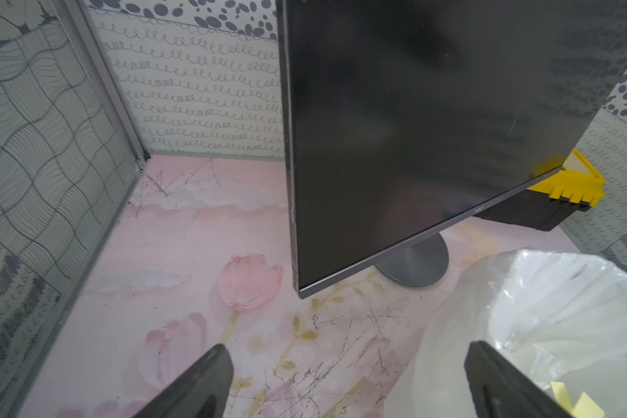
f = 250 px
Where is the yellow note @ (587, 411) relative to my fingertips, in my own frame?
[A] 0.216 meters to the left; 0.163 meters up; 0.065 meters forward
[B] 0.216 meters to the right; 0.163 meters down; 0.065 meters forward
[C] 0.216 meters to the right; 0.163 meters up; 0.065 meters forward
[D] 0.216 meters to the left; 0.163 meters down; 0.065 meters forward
[B]
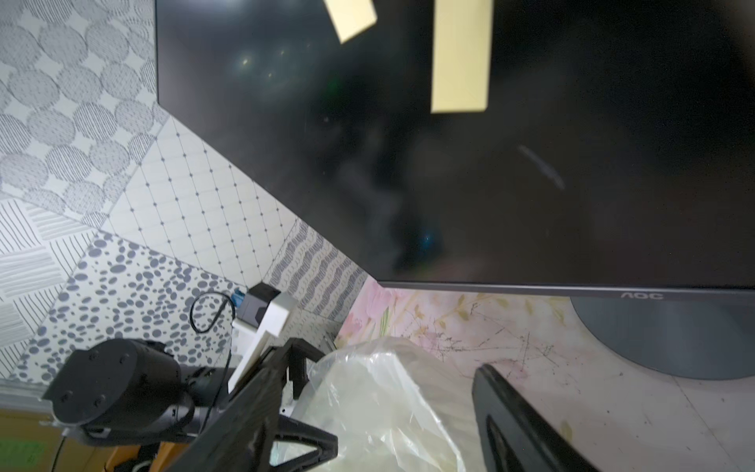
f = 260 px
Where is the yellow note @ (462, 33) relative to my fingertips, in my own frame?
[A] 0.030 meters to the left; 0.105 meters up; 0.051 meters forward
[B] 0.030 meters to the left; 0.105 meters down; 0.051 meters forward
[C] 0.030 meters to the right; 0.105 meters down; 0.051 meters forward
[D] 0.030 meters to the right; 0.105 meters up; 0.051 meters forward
[D]
